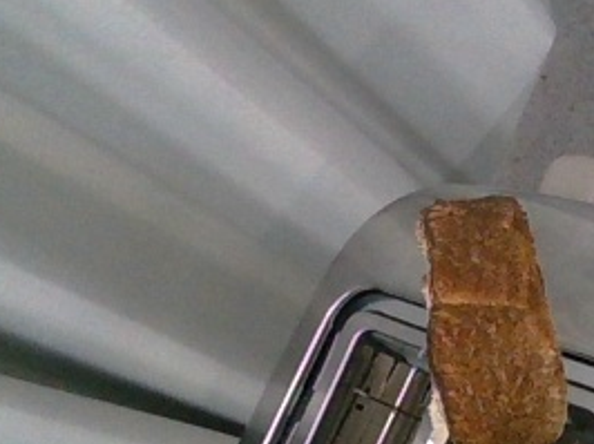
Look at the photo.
- brown-crusted tan bread slice pixel: x=492, y=335
- camera depth of the spot at pixel x=193, y=188: 44.7 cm.
